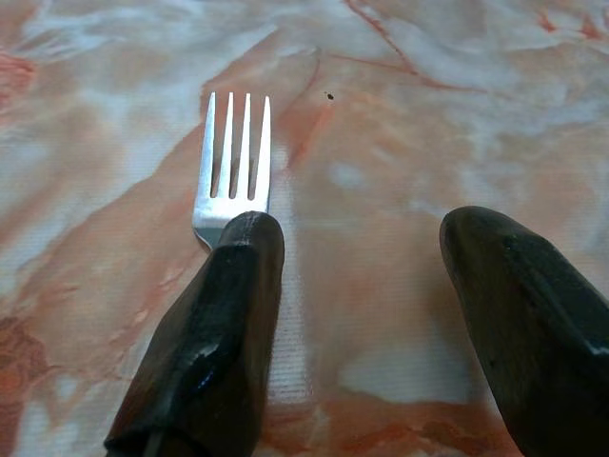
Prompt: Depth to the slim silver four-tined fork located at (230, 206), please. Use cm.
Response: 12.1

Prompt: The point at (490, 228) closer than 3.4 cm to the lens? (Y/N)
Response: N

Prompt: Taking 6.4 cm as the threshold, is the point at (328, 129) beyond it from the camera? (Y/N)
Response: Y

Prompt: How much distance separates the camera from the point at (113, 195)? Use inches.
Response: 4.8

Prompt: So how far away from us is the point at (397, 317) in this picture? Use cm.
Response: 11.0

